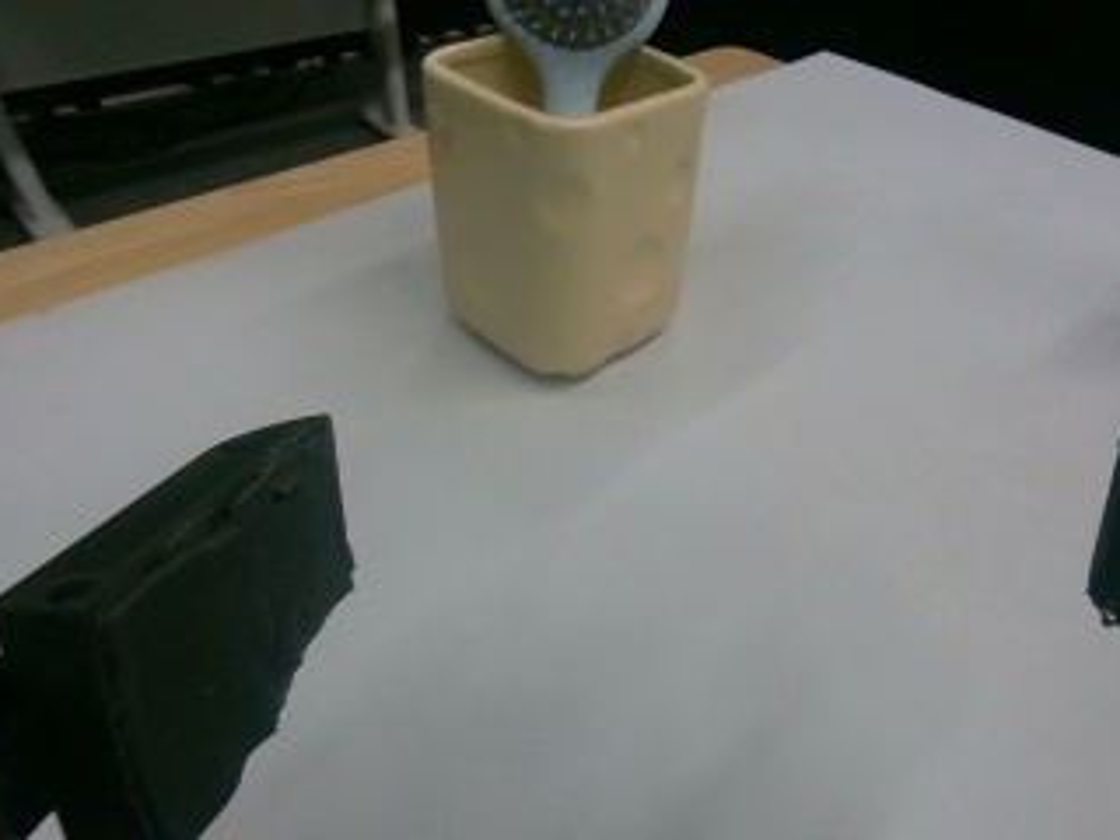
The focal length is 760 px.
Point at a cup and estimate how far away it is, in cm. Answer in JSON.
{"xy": [565, 211], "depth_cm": 25.6}
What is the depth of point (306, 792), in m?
0.20
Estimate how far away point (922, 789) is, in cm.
21.1
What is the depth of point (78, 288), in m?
0.37
